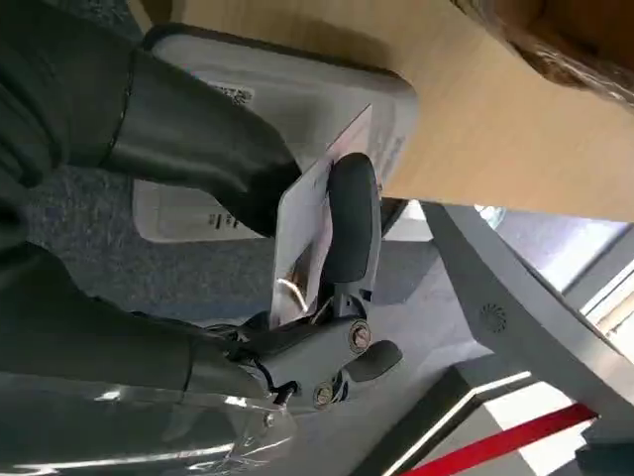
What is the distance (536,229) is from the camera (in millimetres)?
2218

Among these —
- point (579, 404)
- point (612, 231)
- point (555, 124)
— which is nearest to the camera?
point (555, 124)

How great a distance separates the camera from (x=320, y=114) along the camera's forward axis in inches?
6.99

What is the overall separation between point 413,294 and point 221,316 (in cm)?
96.1

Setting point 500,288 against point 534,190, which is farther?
point 500,288

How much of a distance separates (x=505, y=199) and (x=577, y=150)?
7.2 cm

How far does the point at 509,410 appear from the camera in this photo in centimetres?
285.6

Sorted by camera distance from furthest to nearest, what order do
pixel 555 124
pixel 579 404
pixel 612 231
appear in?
pixel 612 231, pixel 579 404, pixel 555 124

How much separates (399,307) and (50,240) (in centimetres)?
152.1

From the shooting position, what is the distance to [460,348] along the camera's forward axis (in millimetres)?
2882

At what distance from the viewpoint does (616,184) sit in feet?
1.398

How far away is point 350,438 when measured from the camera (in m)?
3.034

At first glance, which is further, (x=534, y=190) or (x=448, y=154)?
(x=534, y=190)

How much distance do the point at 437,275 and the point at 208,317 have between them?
43.57 inches

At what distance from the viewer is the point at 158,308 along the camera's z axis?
4.493 ft

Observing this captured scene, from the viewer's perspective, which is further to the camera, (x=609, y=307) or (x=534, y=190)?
(x=609, y=307)

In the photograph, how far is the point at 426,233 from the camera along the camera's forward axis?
1.673m

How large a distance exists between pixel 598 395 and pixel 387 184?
1076 millimetres

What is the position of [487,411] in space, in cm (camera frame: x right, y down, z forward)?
(114.8, 116.2, 282.4)

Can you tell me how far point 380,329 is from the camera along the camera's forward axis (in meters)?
2.149

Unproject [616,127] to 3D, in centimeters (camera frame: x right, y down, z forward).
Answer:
(25.0, -9.2, 34.9)

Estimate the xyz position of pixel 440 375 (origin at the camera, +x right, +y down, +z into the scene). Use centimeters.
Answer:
(89.5, 99.6, 306.9)

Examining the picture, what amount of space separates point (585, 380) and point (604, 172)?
0.875 meters
